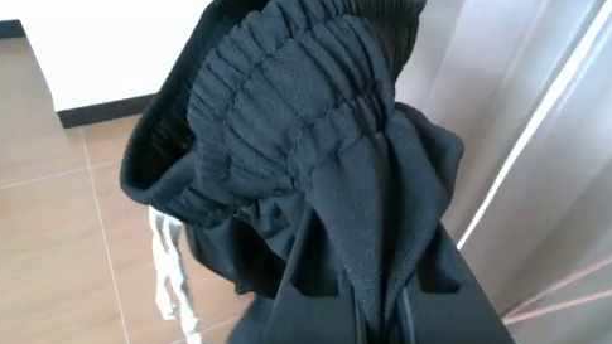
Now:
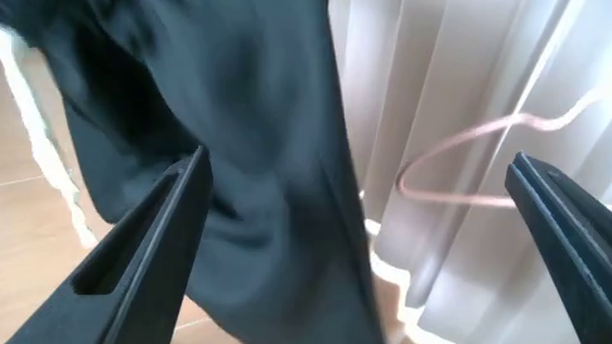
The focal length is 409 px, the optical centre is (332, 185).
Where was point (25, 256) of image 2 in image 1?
out of view
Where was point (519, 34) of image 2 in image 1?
[527, 63]
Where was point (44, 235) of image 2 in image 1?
[17, 249]
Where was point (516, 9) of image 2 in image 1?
[526, 39]
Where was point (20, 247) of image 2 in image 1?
out of view
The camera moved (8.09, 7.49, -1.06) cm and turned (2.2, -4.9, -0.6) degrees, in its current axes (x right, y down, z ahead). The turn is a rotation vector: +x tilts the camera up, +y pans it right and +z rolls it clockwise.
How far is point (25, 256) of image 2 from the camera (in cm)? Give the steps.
Same point in image 1: out of view, so can't triangulate
Depth ≈ 128.7 cm
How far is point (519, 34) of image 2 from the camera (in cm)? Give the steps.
Same point in image 1: (527, 63)
Lens distortion: small
Without the rotation = (527, 63) rotated by (-2.2, 4.9, 0.6) degrees = (571, 77)
Parallax in x = 571 − 519 = 52 px
Pixels from centre = 571 − 332 = 239 px
Depth = (focal length × move right − pixels from centre × move ahead) ÷ parallax = (409 × 8.09 − 239 × (-1.06)) ÷ 52 = (3308.81 − (-253.34)) ÷ 52 = 3562.15 ÷ 52 = 68.5 cm
